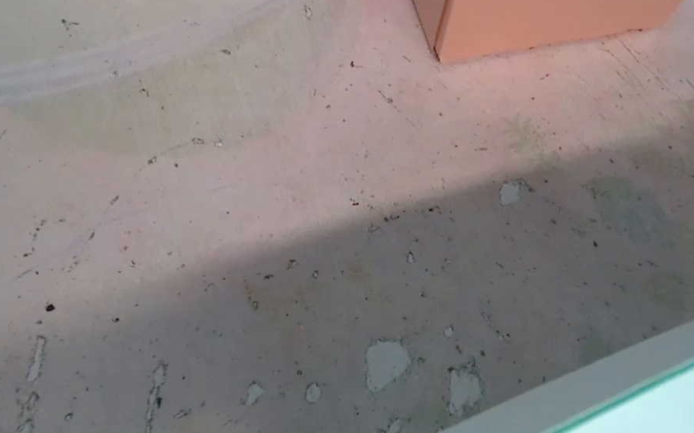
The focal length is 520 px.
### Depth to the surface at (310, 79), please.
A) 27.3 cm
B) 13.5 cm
A) 27.3 cm

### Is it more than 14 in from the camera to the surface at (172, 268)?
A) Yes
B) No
B) No

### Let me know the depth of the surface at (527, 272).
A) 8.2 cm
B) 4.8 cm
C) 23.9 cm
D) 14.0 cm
C) 23.9 cm

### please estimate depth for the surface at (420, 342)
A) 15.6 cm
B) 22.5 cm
B) 22.5 cm

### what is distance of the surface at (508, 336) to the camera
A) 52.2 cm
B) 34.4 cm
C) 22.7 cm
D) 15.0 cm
C) 22.7 cm

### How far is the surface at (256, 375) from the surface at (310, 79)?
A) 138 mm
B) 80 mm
A) 138 mm

